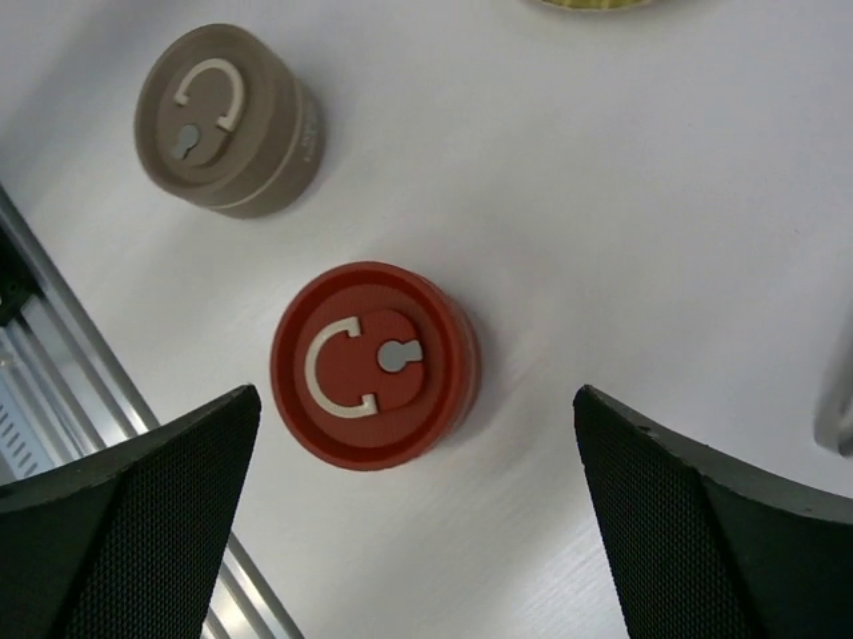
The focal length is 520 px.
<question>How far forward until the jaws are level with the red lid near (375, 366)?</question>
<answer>Roughly 3.3 inches ahead of the tips.</answer>
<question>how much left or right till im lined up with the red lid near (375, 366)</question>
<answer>Best guess: 0.9 inches to the left.</answer>
